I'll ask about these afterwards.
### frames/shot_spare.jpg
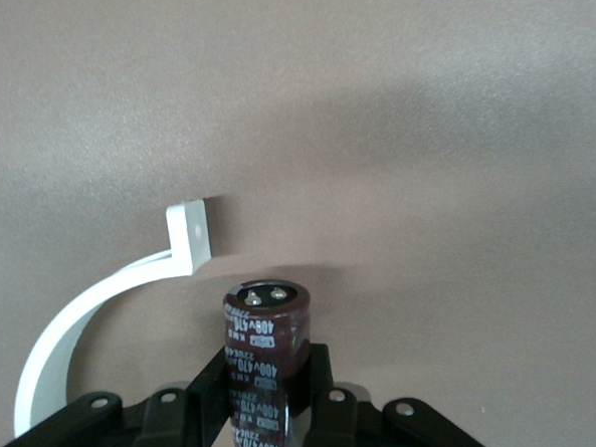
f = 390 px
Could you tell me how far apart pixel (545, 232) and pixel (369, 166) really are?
80 mm
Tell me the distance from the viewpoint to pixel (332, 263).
164 mm
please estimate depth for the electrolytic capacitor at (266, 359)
123 mm
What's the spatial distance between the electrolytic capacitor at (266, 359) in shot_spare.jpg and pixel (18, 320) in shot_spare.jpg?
123 mm
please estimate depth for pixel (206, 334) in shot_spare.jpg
171 mm
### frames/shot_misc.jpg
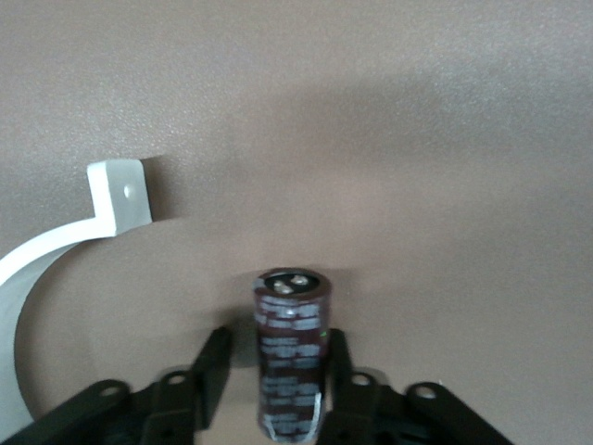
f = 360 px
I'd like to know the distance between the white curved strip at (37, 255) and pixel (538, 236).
187 mm
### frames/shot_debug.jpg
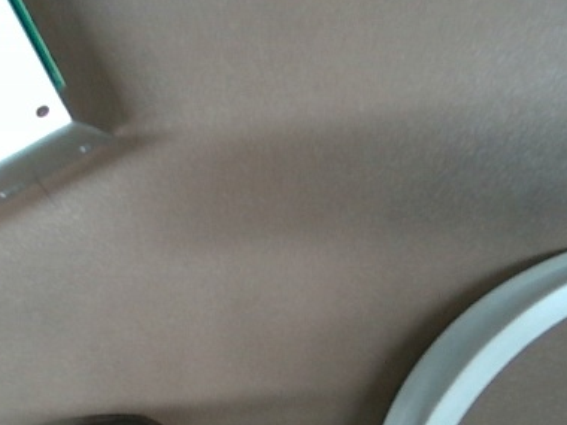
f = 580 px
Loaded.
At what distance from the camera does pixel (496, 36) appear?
165 mm
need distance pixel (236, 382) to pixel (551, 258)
95 mm
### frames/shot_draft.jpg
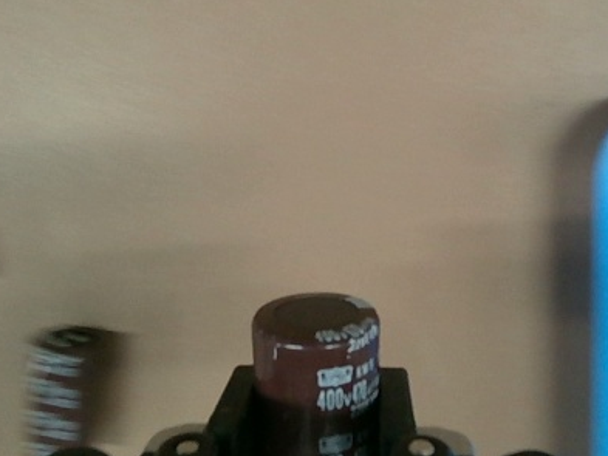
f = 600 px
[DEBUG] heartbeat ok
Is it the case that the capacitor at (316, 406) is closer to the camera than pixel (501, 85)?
yes
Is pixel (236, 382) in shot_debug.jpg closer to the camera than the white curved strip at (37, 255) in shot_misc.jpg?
no
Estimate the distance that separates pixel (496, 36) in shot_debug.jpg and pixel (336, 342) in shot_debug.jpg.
93 mm
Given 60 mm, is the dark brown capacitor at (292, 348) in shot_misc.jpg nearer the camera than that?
no
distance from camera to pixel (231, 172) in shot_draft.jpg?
285 mm
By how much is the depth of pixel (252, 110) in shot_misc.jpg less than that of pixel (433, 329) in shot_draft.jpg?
155 mm
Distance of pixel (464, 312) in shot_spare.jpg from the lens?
169 mm
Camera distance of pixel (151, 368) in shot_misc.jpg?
162 mm
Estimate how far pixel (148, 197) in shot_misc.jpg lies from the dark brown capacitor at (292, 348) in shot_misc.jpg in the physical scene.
81 mm
